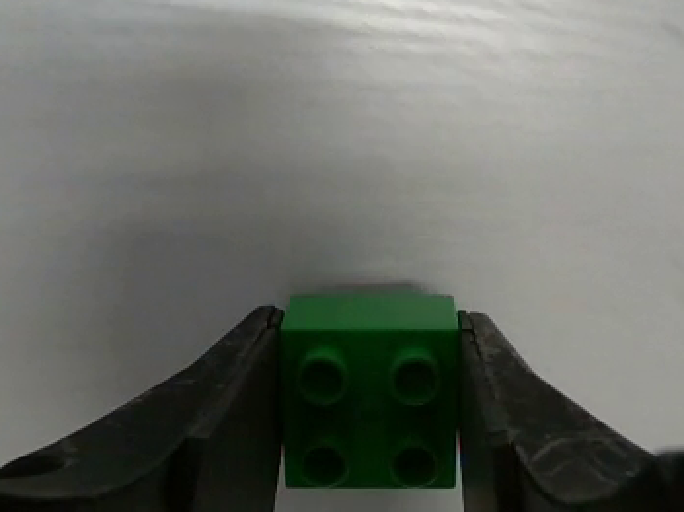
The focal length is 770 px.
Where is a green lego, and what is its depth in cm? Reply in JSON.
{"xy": [369, 392], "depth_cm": 13.3}
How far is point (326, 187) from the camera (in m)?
0.154
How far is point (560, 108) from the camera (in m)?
0.159
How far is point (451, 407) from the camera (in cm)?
13.4
